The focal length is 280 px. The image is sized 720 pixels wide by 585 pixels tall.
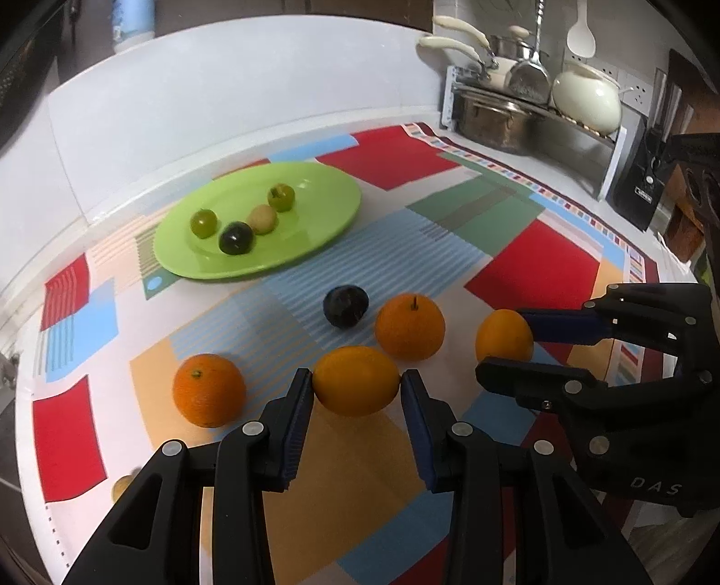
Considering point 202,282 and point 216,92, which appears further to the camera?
point 216,92

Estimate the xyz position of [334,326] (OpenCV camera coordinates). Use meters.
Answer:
(-0.017, 0.022, 0.179)

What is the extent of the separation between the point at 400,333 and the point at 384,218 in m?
0.16

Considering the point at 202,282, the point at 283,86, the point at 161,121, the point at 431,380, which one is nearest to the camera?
the point at 431,380

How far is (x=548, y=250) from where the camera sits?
0.804 ft

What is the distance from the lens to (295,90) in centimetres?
33.5

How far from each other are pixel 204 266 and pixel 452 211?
0.25 m

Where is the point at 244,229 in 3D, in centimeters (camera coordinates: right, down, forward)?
(-9.4, -5.3, 21.2)

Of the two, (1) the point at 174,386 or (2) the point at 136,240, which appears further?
(2) the point at 136,240

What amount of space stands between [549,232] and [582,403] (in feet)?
0.89

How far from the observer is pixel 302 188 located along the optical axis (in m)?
0.30

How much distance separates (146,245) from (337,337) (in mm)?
256

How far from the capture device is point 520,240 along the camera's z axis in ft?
0.83

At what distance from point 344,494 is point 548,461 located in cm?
9.5

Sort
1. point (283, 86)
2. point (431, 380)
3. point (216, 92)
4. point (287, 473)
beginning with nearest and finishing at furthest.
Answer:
point (287, 473), point (431, 380), point (216, 92), point (283, 86)

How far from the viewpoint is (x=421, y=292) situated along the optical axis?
0.20 m

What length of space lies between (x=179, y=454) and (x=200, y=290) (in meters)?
0.17

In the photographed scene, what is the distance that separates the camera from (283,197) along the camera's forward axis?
0.839 ft

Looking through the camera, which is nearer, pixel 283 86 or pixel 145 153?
pixel 145 153

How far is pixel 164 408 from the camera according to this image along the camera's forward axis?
132mm

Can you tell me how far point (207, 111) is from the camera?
27.2cm

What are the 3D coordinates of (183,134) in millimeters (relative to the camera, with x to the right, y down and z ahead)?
(-228, -209, 269)

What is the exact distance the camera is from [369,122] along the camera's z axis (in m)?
0.44
